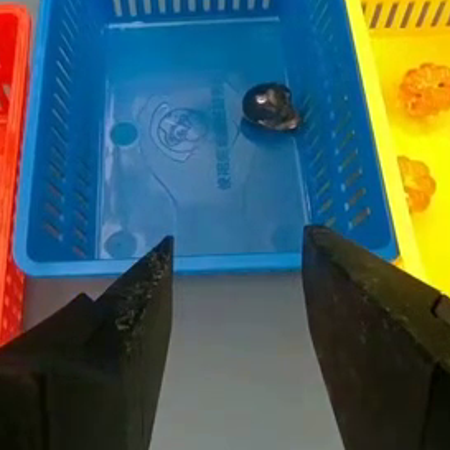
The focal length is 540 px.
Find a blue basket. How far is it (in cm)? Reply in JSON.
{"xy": [192, 10], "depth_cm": 25.5}
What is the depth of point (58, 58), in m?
0.198
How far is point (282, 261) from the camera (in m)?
0.149
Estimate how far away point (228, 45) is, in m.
0.252
